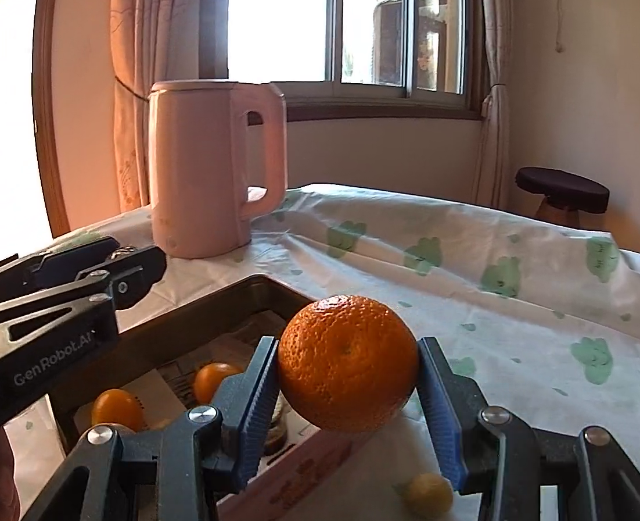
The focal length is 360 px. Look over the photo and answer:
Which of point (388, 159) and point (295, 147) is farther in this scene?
point (388, 159)

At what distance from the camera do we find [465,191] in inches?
85.95

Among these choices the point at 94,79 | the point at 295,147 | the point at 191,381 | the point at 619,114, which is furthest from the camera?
the point at 619,114

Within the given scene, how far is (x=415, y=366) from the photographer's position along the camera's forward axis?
0.102 m

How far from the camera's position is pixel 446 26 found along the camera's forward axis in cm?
172.7

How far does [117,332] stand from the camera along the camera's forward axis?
0.110 m

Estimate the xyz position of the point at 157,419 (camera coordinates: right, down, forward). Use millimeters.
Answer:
(-111, 107, 206)

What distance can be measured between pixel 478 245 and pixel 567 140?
221.6cm

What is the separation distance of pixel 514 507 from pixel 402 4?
2036 millimetres

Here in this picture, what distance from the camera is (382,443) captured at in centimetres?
19.6

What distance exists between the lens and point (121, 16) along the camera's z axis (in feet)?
2.261

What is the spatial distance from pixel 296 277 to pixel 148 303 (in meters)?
0.160

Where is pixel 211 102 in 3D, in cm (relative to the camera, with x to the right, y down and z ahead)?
(-12.5, -17.7, 36.3)

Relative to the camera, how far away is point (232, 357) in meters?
0.265

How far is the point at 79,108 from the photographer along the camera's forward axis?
789 millimetres

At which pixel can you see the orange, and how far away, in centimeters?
(349, 365), 9.8 centimeters

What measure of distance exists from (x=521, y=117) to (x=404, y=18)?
44.60 inches

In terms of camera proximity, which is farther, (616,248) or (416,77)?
(416,77)
